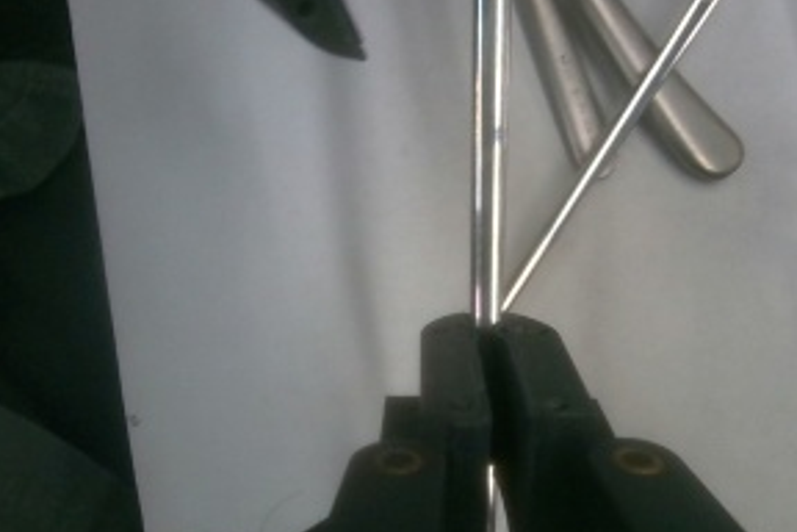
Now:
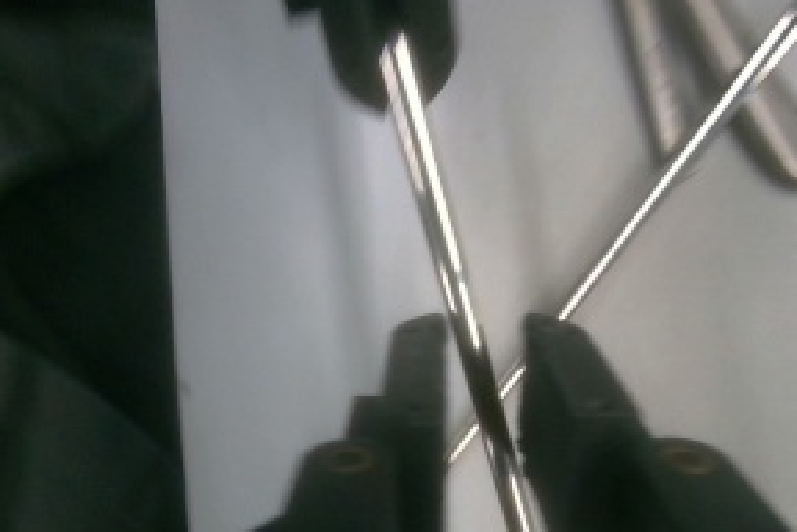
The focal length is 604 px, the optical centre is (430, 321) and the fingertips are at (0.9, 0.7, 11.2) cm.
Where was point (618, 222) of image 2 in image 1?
[543, 223]
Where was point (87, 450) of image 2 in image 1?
[43, 487]
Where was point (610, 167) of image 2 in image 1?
[531, 172]
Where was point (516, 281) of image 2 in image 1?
[450, 287]
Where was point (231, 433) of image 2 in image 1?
[182, 458]
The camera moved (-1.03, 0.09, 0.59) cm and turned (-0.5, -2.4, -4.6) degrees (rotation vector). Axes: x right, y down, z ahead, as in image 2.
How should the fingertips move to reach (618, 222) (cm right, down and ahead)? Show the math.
Same point in image 1: (543, 223)
Lens distortion: small
Corrected for the turn = (543, 223) rotated by (0.5, 2.4, 4.6) degrees = (577, 227)
Shift in x = 577 - 618 = -41 px
Pixels from centre = 577 - 430 = 147 px
Depth = (focal length * move right - pixels from centre * move ahead) / shift = (604 * (-1.03) - 147 * 0.59) / (-41) = (-622.12 - 86.73) / (-41) = -708.85 / (-41) = 17.3 cm
Right of the camera = (x - centre x) * depth / focal length = (618 - 430) * 17.3 / 604 = 5.4 cm
Down from the camera = (y - centre y) * depth / focal length = (222 - 321) * 17.3 / 604 = -2.8 cm
From the fingertips = (right, down, depth) - fingertips = (5.4, -2.8, 17.3) - (0.9, 0.7, 11.2) = (4.5, -3.5, 6.1) cm
Between the fingers? no
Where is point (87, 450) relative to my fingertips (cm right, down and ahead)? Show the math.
Same point in image 1: (43, 487)
Lens distortion: small
Corrected for the turn = (43, 487) rotated by (0.5, 2.4, 4.6) degrees = (67, 448)
Shift in x = 67 - 87 = -20 px
Pixels from centre = 67 - 430 = -363 px
Depth = (focal length * move right - pixels from centre * move ahead) / shift = (604 * (-1.03) - (-363) * 0.59) / (-20) = (-622.12 - (-214.17)) / (-20) = -407.95 / (-20) = 20.4 cm
Right of the camera = (x - centre x) * depth / focal length = (87 - 430) * 20.4 / 604 = -11.6 cm
Down from the camera = (y - centre y) * depth / focal length = (450 - 321) * 20.4 / 604 = 4.4 cm
From the fingertips = (right, down, depth) - fingertips = (-11.6, 4.4, 20.4) - (0.9, 0.7, 11.2) = (-12.5, 3.7, 9.2) cm
Between the fingers? no
